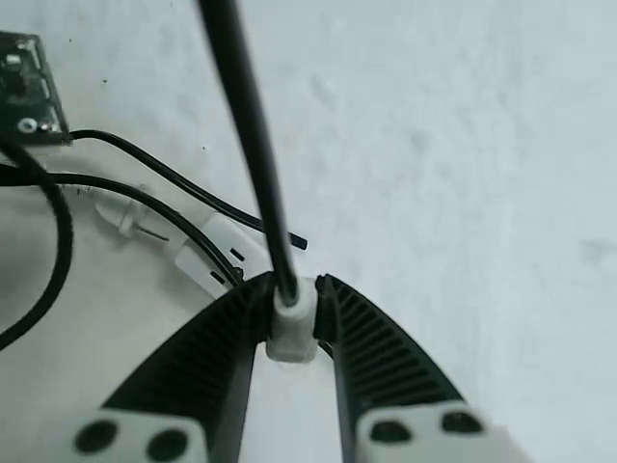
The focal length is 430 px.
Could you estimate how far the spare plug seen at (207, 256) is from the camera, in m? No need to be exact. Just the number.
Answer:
0.18
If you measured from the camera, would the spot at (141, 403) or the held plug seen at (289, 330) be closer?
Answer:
spot at (141, 403)
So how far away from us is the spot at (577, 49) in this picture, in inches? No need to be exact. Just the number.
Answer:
8
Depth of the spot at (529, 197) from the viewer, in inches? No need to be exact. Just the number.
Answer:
8
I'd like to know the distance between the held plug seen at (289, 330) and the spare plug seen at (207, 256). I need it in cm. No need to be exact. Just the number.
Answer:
7
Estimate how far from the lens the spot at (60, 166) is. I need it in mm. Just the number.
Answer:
196
